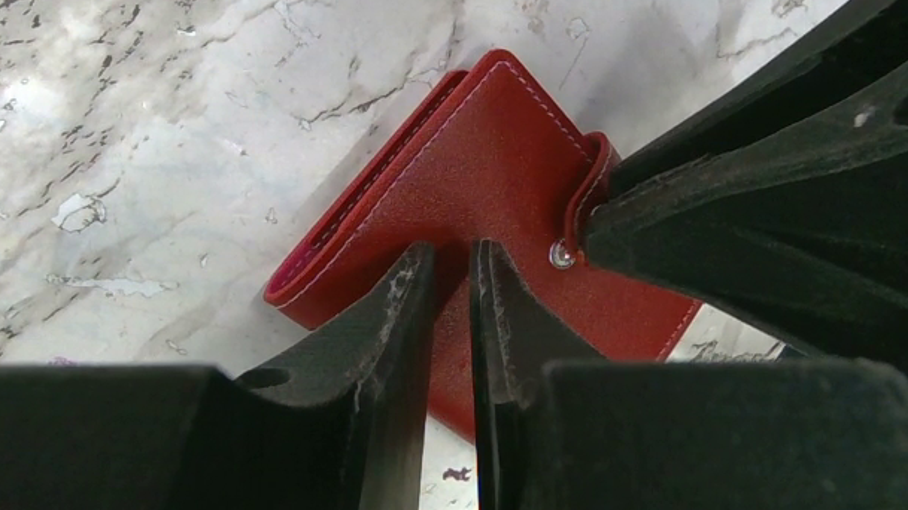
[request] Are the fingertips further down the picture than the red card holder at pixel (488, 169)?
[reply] Yes.
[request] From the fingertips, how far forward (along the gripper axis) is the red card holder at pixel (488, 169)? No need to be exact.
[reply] Approximately 2 cm.
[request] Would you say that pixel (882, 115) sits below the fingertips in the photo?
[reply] No.
